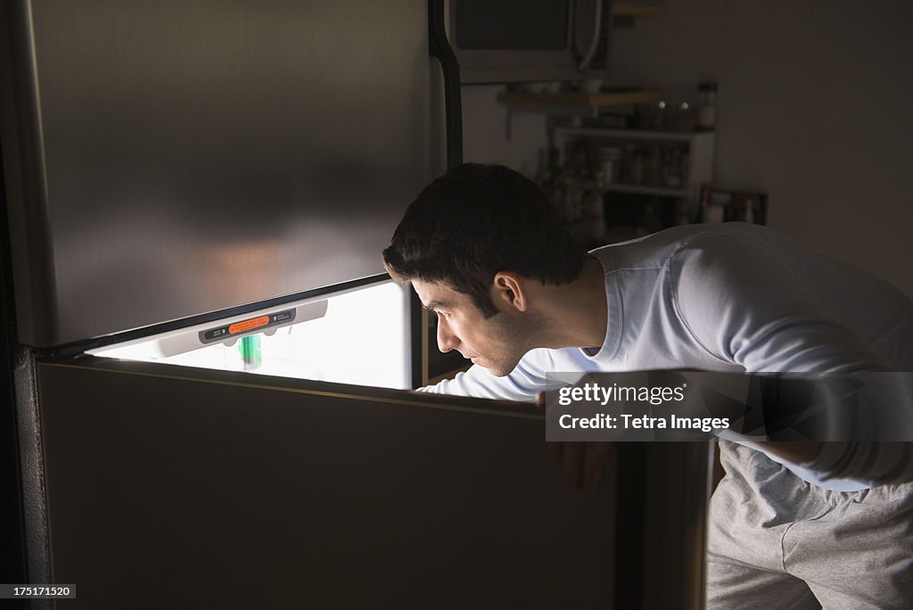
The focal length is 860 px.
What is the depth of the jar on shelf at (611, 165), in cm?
333.0
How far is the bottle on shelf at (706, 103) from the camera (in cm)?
314.5
